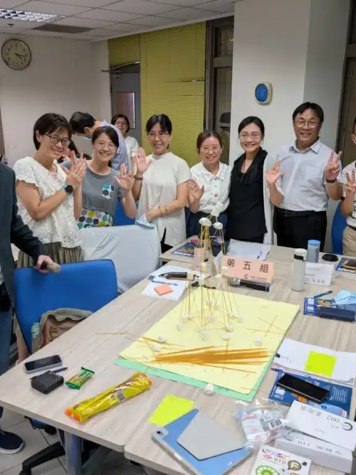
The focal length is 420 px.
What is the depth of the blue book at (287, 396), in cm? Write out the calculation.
Edges: (272, 385), (350, 401)
True size ≈ 25.5 cm
Size in the image = √((350 − 272)² + (401 − 385)²) = 80 px
Distance = focal length × true size / size in the image = 420 × 25.5 / 80 = 133.9 cm
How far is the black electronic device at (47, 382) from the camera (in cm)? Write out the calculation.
Edges: (32, 388), (62, 376)
True size ≈ 10.6 cm
Size in the image = √((62 − 32)² + (388 − 376)²) = 32 px
Distance = focal length × true size / size in the image = 420 × 10.6 / 32 = 139.1 cm
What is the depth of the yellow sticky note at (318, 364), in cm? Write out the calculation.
Edges: (306, 360), (334, 367)
True size ≈ 10.6 cm
Size in the image = √((334 − 306)² + (367 − 360)²) = 29 px
Distance = focal length × true size / size in the image = 420 × 10.6 / 29 = 153.5 cm
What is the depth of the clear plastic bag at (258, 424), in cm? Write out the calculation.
Edges: (238, 421), (287, 421)
True size ≈ 14.5 cm
Size in the image = 287 − 238 = 49 px
Distance = focal length × true size / size in the image = 420 × 14.5 / 49 = 124.3 cm
